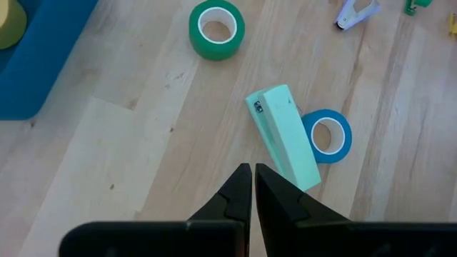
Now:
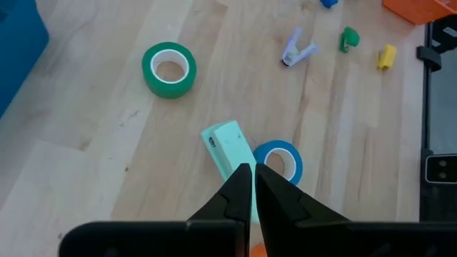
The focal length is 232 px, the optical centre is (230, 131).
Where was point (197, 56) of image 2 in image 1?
[245, 15]
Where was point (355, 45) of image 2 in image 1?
[425, 5]
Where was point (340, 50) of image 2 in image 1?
[405, 12]
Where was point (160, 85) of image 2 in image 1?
[206, 45]
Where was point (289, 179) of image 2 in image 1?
[334, 153]
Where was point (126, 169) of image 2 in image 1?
[171, 130]
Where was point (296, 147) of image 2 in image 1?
[346, 118]
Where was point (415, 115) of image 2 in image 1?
out of view
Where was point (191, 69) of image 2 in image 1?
[238, 29]
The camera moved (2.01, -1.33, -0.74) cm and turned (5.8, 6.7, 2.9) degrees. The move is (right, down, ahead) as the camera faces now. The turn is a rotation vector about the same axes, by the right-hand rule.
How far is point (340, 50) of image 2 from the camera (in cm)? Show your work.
Same point in image 1: (405, 12)
Lens distortion: small
With the camera's turn undone = (405, 12) rotated by (-5.8, -6.7, -2.9) degrees = (355, 41)
Parallax in x = 355 - 340 = 15 px
Pixels from centre = 355 - 230 = 125 px
Depth = (focal length * move right - pixels from centre * move ahead) / parallax = (232 * 2.01 - 125 * (-0.74)) / 15 = (466.32 - (-92.5)) / 15 = 558.82 / 15 = 37.3 cm
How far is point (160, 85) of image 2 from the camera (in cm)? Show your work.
Same point in image 1: (206, 45)
Lens distortion: small
With the camera's turn undone = (206, 45) rotated by (-5.8, -6.7, -2.9) degrees = (176, 71)
Parallax in x = 176 - 160 = 16 px
Pixels from centre = 176 - 230 = -54 px
Depth = (focal length * move right - pixels from centre * move ahead) / parallax = (232 * 2.01 - (-54) * (-0.74)) / 16 = (466.32 - 39.96) / 16 = 426.36 / 16 = 26.6 cm
